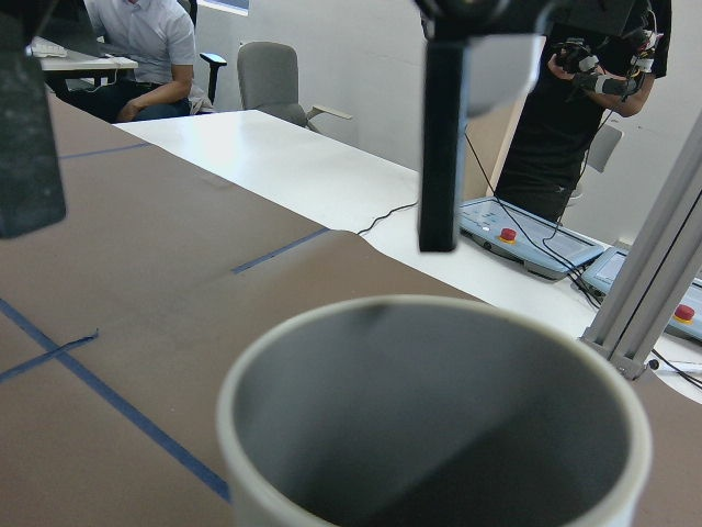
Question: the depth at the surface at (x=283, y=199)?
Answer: around 108.3 cm

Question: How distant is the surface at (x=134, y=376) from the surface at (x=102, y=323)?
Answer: around 8.2 cm

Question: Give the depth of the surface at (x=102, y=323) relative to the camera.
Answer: around 48.2 cm

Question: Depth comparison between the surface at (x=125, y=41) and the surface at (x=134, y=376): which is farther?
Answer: the surface at (x=125, y=41)

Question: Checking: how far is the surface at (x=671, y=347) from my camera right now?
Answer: around 81.9 cm

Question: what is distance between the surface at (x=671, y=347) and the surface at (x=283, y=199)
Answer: around 76.5 cm

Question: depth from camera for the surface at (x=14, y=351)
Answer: around 42.9 cm

